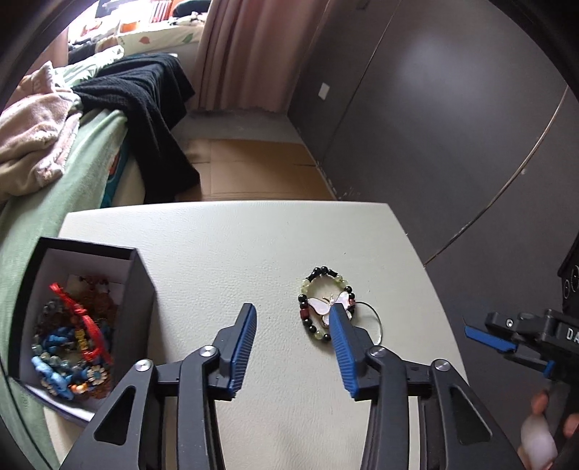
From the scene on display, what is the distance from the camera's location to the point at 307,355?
159 millimetres

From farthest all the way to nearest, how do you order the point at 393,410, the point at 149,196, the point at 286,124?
1. the point at 286,124
2. the point at 149,196
3. the point at 393,410

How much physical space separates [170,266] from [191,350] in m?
0.07

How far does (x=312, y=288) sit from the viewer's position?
0.628 ft

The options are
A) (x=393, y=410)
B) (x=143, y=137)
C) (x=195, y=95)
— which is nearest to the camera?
(x=393, y=410)

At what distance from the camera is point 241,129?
1133mm

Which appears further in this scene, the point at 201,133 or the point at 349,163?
the point at 201,133

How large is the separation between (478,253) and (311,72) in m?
1.27

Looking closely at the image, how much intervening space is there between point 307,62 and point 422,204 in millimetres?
1168

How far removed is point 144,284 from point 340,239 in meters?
0.19

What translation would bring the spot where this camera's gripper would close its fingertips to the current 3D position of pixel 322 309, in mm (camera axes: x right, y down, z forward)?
(26, 14, 51)

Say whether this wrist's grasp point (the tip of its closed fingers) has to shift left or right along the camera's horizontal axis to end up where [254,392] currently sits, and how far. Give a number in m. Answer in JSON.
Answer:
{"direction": "left", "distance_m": 0.026}

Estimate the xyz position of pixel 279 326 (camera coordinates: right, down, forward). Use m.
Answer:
(-0.009, 0.058, 0.167)

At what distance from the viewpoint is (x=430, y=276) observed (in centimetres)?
55.4

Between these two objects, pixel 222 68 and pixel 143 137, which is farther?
pixel 222 68

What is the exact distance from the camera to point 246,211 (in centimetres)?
22.2

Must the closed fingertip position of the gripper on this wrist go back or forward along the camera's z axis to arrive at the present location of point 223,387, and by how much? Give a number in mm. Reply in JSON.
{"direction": "back", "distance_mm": 68}

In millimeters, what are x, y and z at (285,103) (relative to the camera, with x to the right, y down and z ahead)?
(-41, -1000, 1264)

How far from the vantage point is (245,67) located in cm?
95.5

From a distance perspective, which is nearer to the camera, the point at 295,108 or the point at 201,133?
the point at 201,133

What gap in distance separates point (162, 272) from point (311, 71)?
140.7 cm

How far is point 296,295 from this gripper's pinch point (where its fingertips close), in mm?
56

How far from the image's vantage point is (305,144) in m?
1.19

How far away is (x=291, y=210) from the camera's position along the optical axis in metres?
0.24

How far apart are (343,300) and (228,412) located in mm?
132

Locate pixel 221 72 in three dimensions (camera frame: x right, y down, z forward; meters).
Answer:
(-0.400, -1.027, 0.924)

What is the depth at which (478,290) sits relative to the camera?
405mm
